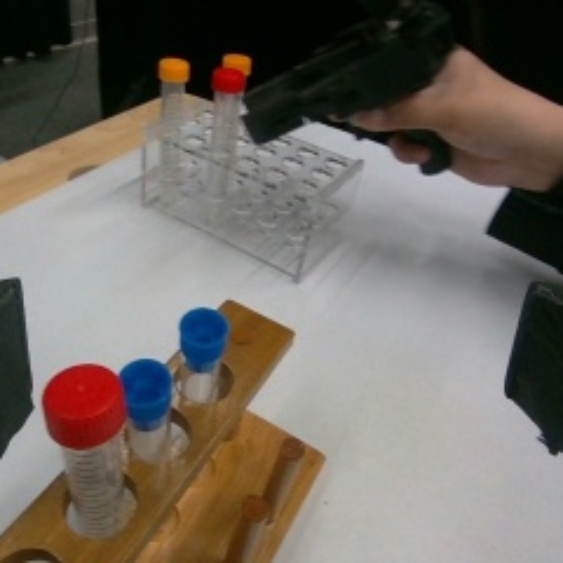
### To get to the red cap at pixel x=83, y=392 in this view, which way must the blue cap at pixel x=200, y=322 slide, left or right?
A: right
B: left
B: left

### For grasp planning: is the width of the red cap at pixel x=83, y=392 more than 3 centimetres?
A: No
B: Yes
A: No

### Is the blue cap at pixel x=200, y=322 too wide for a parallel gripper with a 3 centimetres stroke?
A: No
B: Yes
A: No

